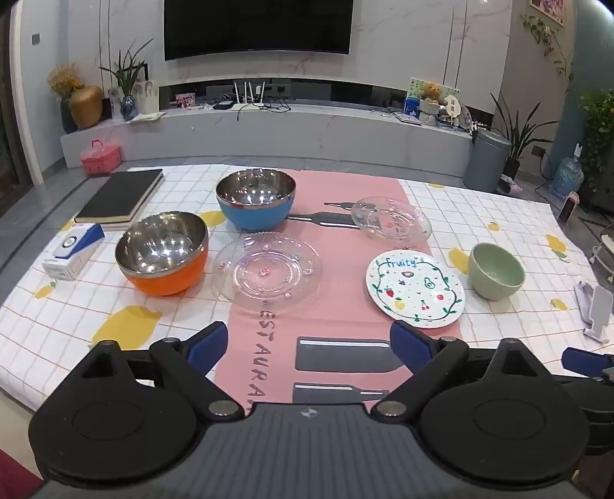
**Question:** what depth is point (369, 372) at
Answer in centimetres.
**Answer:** 28.1 cm.

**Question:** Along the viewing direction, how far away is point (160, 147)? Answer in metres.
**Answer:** 1.644 m.

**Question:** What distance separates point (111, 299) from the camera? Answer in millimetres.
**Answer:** 324 mm.

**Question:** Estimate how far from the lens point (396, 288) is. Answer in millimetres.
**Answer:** 368 mm.

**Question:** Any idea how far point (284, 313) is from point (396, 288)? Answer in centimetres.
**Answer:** 15.2 cm.

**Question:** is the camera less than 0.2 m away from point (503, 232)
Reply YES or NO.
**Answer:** NO.

